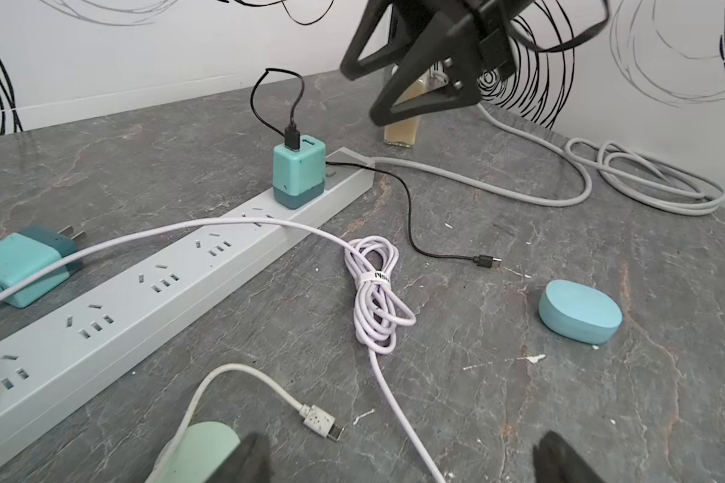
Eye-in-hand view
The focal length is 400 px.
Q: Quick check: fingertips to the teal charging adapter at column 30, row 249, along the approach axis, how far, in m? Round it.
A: 0.17 m
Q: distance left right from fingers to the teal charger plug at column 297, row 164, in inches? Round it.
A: left: 3 in
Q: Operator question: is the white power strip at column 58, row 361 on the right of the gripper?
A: no
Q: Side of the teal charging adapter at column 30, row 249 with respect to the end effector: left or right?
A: left
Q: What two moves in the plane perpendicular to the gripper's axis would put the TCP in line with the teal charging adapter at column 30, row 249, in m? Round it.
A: left: 0.25 m / down: 0.05 m
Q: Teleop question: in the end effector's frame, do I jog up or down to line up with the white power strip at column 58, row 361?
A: down
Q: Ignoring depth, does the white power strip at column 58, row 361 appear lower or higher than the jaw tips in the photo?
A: higher
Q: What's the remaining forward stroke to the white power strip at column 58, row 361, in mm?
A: 93 mm
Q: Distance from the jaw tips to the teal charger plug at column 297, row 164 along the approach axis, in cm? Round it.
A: 23 cm
